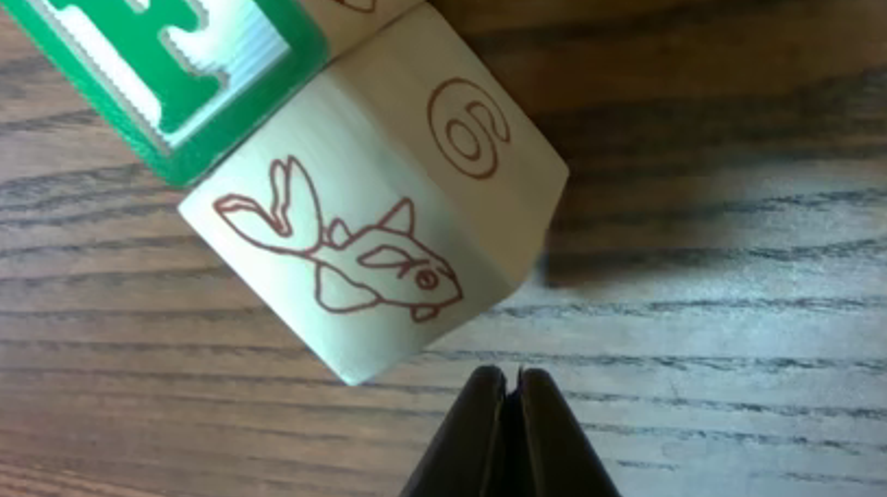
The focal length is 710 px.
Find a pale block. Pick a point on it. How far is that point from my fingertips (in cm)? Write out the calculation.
Where the fingertips would meet: pixel (507, 407), depth ≈ 9.5 cm
Pale block: pixel (375, 205), depth ≈ 6.7 cm
Forward = object depth - fingertip depth = 6.7 - 9.5 = -2.8 cm
Right of the fingertips ≈ -1.2 cm
Down from the fingertips ≈ -2.9 cm
Distance = sqrt(forward^2 + right^2 + down^2) = sqrt((-2.8)^2 + (-1.2)^2 + (-2.9)^2) = 4.2 cm
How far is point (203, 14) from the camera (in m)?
0.063
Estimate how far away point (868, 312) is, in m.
0.096
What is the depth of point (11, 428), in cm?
16.7
